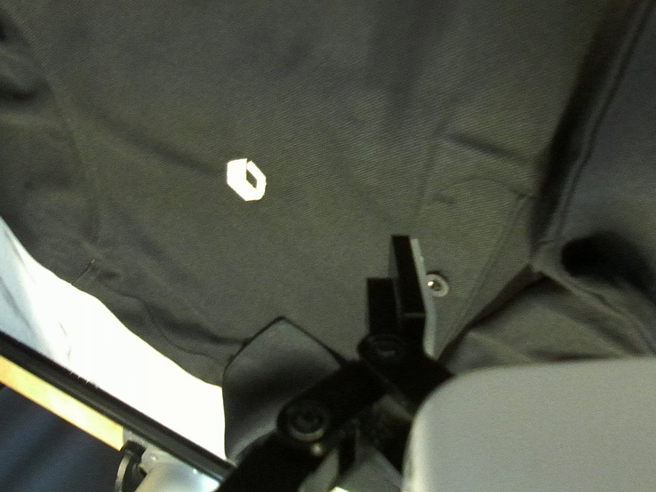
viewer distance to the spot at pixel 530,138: 161 millimetres
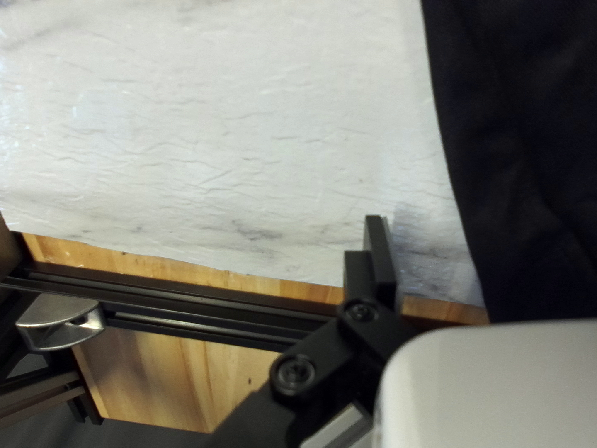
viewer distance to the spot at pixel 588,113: 138 millimetres
